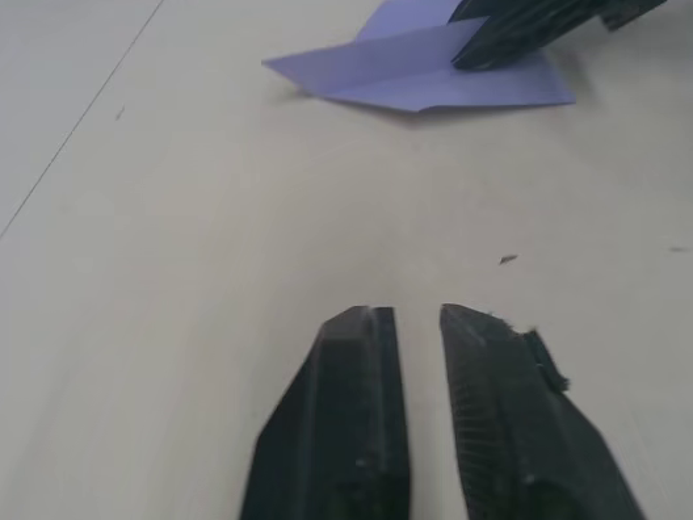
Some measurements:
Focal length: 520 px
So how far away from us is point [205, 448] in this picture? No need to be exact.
0.16m
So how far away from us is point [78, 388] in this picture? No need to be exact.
0.19m
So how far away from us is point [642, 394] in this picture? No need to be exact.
0.16m
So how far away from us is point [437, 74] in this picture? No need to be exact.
0.27m
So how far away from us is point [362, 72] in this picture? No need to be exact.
0.27m
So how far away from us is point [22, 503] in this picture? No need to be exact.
0.16m
